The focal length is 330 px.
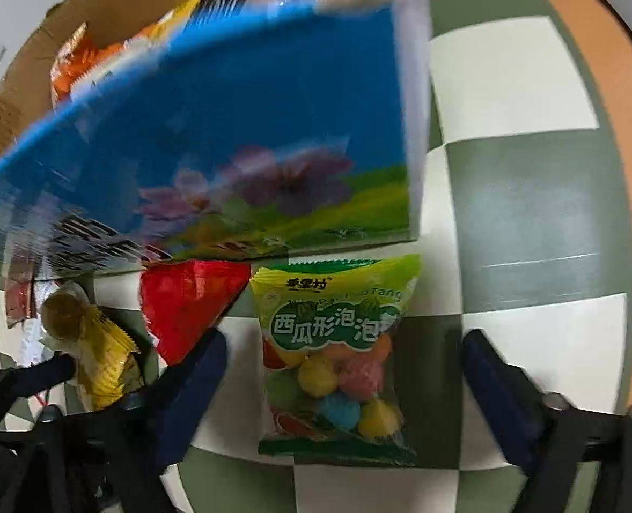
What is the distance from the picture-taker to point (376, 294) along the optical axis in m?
0.125

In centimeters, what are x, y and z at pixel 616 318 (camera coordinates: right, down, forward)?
(12.3, 2.8, 9.2)

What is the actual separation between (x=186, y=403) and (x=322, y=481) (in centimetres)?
8.5

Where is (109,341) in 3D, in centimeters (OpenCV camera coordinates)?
(-11.6, 4.8, 15.5)

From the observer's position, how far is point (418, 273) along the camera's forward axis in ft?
0.412

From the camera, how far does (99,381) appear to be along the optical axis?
0.150 metres

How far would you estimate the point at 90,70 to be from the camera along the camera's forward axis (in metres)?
0.209

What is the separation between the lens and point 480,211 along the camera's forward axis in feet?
0.394

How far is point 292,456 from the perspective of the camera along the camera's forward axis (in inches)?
5.22

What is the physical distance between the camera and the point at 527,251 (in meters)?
0.112

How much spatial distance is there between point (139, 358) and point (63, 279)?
0.113 metres

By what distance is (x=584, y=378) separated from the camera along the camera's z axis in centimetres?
9.6

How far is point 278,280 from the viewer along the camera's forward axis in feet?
0.453

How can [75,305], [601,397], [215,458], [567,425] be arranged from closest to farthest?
[567,425]
[601,397]
[215,458]
[75,305]

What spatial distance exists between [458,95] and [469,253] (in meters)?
0.073

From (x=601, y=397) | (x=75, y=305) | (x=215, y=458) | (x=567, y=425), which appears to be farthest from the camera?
(x=75, y=305)

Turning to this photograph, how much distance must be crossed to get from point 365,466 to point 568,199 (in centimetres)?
14.3

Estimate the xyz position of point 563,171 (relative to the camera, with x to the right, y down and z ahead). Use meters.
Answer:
(0.103, -0.035, 0.107)

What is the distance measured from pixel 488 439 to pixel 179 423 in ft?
0.377

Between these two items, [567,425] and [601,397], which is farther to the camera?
[601,397]

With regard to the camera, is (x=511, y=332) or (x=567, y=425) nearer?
(x=567, y=425)

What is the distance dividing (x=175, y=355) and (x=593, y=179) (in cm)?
20.6

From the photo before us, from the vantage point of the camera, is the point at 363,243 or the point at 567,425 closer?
the point at 567,425
